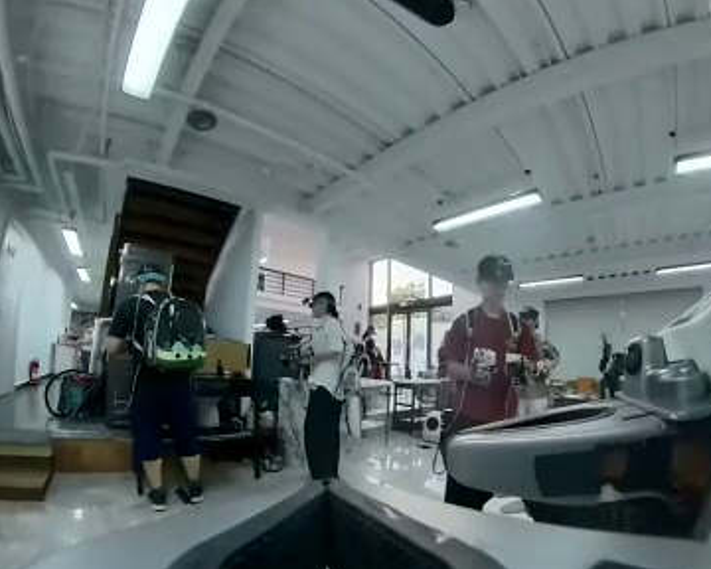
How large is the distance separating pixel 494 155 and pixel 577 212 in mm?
1586

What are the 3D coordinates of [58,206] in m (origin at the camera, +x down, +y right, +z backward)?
(-1.093, -3.400, -2.536)

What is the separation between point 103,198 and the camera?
2.75 metres

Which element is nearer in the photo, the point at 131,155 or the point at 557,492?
the point at 557,492

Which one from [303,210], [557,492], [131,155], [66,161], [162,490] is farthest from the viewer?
[303,210]

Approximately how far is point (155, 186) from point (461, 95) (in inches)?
112.73

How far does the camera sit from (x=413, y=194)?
335.2 centimetres

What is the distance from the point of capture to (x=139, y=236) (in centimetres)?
293.3

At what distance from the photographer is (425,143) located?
2.32 meters

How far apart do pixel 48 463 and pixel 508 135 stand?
433.8 cm

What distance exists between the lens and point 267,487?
1.88 m

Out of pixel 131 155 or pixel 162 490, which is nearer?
pixel 162 490

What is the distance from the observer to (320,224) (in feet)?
11.69

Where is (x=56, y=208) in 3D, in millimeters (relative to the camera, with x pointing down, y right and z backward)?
(-1089, -3477, -2565)

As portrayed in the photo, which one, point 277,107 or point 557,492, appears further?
point 277,107

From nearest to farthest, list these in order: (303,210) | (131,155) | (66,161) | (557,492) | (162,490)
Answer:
(557,492), (162,490), (66,161), (131,155), (303,210)

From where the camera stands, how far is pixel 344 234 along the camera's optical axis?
12.473 ft

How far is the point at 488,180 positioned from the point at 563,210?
119.2cm

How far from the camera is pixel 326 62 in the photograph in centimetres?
176.2

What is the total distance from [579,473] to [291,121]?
2.66 metres

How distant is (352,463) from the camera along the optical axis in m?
2.60

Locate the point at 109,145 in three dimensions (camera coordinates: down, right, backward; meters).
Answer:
(-1.382, -2.165, -2.144)

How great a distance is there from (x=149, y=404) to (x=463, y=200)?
11.727 ft
